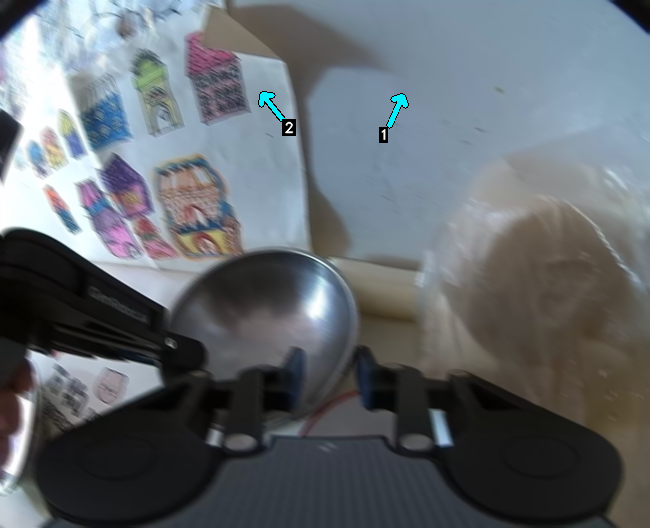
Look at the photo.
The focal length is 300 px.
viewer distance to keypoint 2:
143 millimetres
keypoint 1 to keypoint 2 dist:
77 millimetres
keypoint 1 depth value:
130 millimetres
